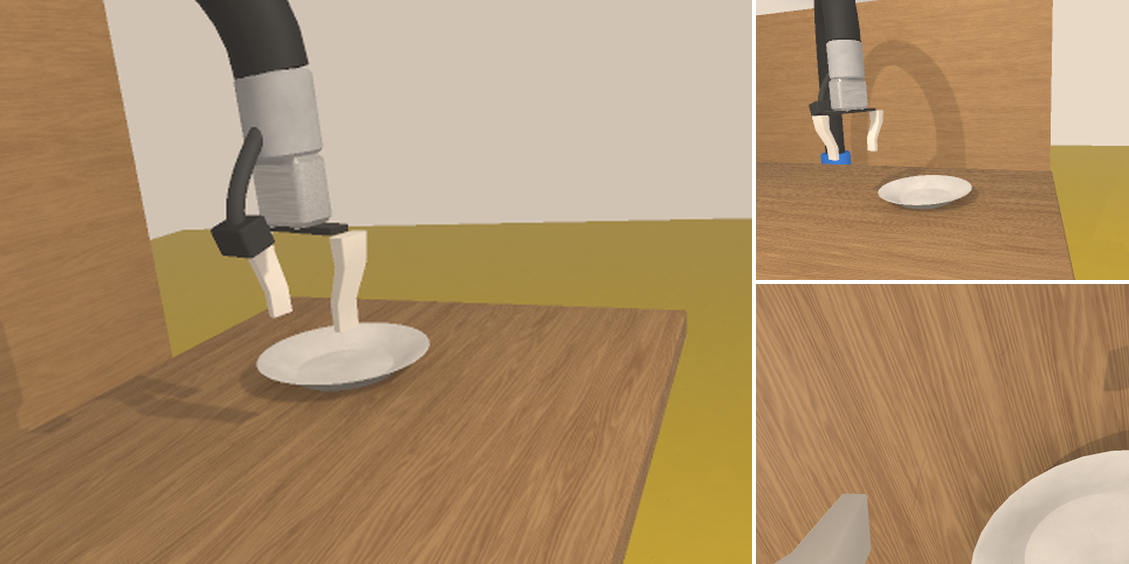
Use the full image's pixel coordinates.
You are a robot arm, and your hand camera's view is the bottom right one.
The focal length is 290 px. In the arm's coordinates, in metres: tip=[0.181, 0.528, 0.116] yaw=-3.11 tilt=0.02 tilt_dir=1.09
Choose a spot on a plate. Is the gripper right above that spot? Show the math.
Plate: pixel (1077, 520)
Going straight down, the gripper lands at: (982, 423)
Gap right in the image: about 0.066 m
Gap up in the image: about -0.067 m
Image right, in the arm's axes = (cos(yaw), sin(yaw)) = (cos(-3.11), sin(-3.11)) = (-1.000, -0.032)
Image up, in the arm's axes = (-sin(yaw), cos(yaw)) = (0.032, -1.000)
Move = gap right * image right + gap up * image up = 0.066 * (-1.000, -0.032) + (-0.067) * (0.032, -1.000) = (-0.068, 0.065) m
Target = tip + move = (0.181, 0.528) + (-0.068, 0.065) = (0.113, 0.593) m
Length of the move = sqrt((-0.068)^2 + 0.065^2) = 0.094 m
Lined up (within 0.02 m)? 0.094 >= 0.02, so no
